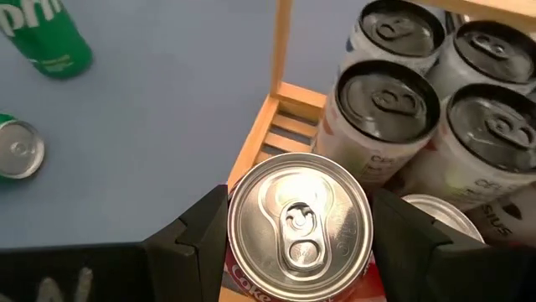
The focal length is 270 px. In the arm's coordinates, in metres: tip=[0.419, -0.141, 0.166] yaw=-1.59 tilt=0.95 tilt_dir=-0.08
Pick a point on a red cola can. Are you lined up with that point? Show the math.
Red cola can: pixel (299, 222)
Spot straight below the gripper: (295, 199)
Error right in the picture ≈ -0.001 m
Error up in the picture ≈ -0.012 m
Picture right, in the arm's axes = (cos(yaw), sin(yaw)) = (cos(-1.59), sin(-1.59)) = (-0.019, -1.000)
Picture up, in the arm's axes = (-sin(yaw), cos(yaw)) = (1.000, -0.019)
Move = error right · picture right + error up · picture up = -0.001 · (-0.019, -1.000) + (-0.012) · (1.000, -0.019) = (-0.012, 0.001) m
Goal = tip + move = (0.419, -0.141) + (-0.012, 0.001) = (0.407, -0.140) m
Length of the move = √((-0.012)² + 0.001²) = 0.012 m
Lined up (within 0.02 m)? 0.012 < 0.02, so yes
